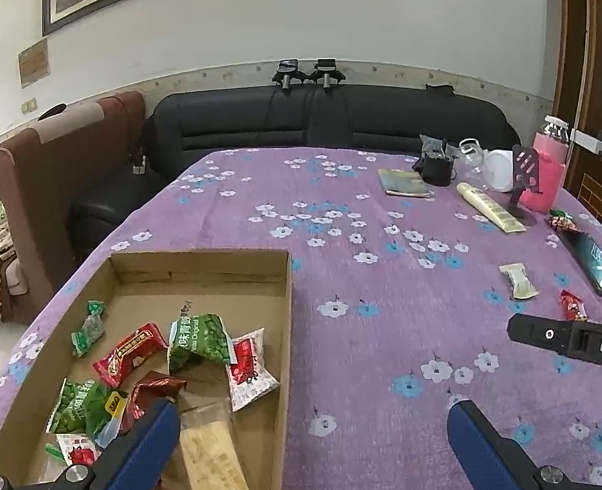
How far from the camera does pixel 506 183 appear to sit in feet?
1.795

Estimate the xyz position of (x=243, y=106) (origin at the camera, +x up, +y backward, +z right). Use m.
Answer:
(0.656, -1.481, -0.267)

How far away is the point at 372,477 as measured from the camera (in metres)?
0.168

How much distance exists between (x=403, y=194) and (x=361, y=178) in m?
0.095

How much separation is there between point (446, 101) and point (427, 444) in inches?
64.28

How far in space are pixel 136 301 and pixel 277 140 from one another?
4.289 ft

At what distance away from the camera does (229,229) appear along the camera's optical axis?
0.436 m

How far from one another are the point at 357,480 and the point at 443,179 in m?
0.550

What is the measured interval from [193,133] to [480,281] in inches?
59.71

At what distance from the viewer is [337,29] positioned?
146.1 centimetres

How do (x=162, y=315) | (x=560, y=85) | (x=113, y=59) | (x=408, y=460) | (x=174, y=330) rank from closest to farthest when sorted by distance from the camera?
1. (x=408, y=460)
2. (x=174, y=330)
3. (x=162, y=315)
4. (x=560, y=85)
5. (x=113, y=59)

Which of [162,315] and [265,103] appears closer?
[162,315]

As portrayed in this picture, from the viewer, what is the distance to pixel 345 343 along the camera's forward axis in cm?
27.0

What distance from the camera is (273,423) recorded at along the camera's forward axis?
0.661 feet

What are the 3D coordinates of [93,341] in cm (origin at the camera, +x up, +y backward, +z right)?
(-8.0, -25.8, -19.3)

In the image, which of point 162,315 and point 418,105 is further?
point 418,105

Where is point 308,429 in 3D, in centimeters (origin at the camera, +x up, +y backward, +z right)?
(-12.2, -20.1, 0.4)

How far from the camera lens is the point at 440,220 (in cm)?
46.5

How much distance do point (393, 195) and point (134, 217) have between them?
1.349 feet

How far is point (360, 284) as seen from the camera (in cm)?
33.7

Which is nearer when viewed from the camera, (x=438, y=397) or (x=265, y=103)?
(x=438, y=397)

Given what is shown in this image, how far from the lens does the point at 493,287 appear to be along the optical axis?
33.2 centimetres

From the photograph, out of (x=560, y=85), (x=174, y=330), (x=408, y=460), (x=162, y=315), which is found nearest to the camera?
(x=408, y=460)
